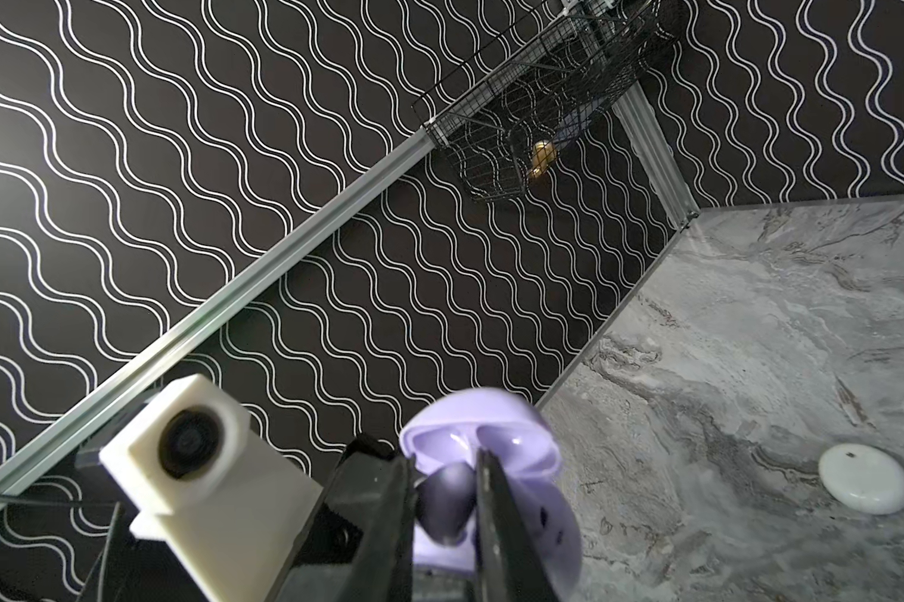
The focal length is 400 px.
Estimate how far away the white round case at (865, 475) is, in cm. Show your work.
Actual span ≈ 4.8 cm
Edge pixels: (849, 507), (880, 450)
Span in pixels = sqrt((880 - 849)^2 + (507 - 450)^2) = 65 px
Distance = focal length * actual span / span in pixels = 400 * 4.8 / 65 = 29.5 cm
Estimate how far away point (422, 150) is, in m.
0.536
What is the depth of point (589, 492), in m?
0.441
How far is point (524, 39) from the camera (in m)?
0.633
